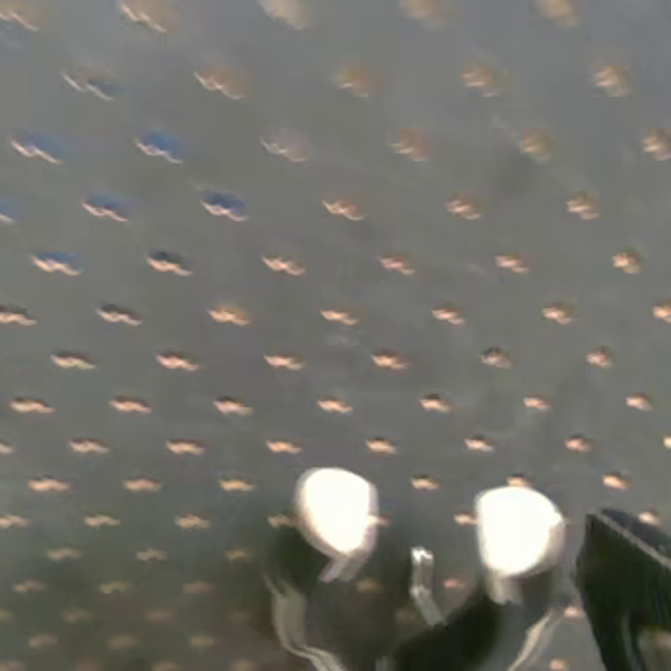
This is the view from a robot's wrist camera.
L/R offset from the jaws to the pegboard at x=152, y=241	2.9 cm left
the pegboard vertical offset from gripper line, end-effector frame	2.9 cm up
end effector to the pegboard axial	6.1 cm
